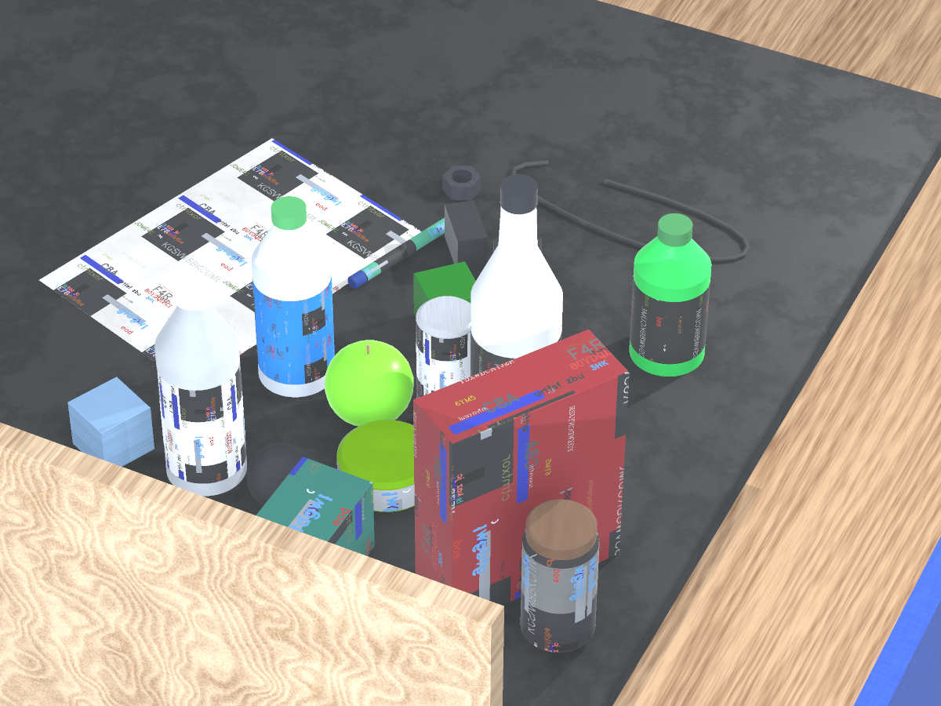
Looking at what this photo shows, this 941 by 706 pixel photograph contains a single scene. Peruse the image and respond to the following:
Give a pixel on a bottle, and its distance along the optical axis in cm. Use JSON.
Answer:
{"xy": [670, 300], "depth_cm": 248.2}

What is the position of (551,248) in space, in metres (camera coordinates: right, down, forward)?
(0.076, -0.098, 2.674)

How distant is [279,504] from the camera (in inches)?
91.09

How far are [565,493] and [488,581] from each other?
9.6 centimetres

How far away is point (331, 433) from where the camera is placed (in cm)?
248.7

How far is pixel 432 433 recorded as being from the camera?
220.6 cm

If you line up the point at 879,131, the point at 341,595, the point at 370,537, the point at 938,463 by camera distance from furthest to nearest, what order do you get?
the point at 938,463, the point at 879,131, the point at 370,537, the point at 341,595

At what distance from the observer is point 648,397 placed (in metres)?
2.522

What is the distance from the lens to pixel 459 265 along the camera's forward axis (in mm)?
2579

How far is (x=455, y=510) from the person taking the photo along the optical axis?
2.228 meters

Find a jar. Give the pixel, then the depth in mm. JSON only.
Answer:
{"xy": [559, 576], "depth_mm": 2230}

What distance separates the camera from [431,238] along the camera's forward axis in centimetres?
267.3

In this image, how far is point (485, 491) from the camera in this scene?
2234 mm

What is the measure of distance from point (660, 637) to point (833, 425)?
0.406 metres

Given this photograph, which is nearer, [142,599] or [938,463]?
[142,599]

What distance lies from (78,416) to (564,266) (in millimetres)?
496

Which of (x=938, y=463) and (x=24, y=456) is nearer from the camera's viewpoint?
(x=24, y=456)

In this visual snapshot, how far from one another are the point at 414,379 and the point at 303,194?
0.284 metres

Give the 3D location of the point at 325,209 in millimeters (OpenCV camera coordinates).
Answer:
(-139, -137, 2715)
